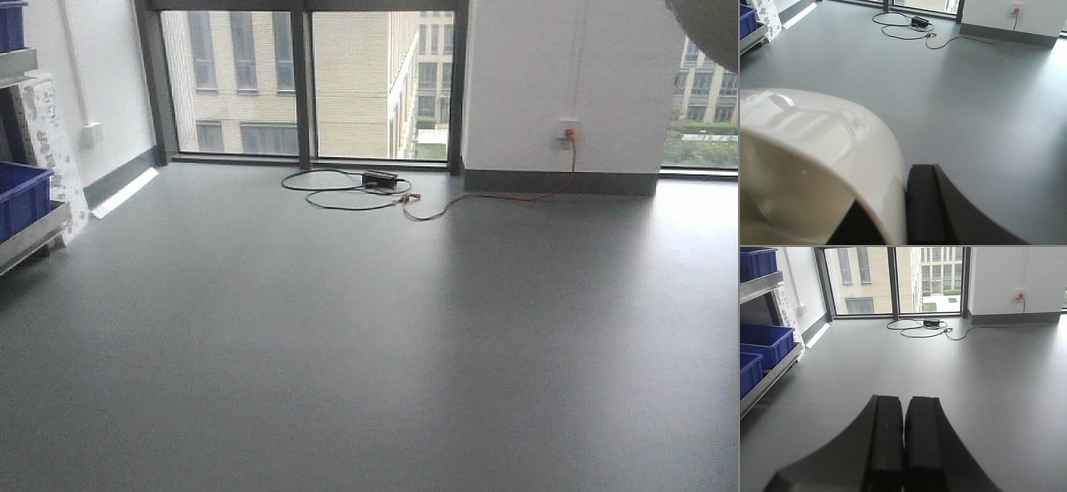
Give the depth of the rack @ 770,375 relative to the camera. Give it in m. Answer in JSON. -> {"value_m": 1.58}
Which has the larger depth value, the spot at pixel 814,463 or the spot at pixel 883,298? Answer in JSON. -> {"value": "spot at pixel 883,298"}
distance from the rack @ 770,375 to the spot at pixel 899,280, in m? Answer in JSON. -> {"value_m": 1.76}
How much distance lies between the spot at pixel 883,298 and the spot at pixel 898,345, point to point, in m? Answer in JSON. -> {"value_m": 0.87}
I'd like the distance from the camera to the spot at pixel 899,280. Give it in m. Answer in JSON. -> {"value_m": 2.81}
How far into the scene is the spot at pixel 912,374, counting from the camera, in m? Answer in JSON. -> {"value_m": 1.83}
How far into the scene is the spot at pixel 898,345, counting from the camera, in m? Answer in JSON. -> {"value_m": 2.30}
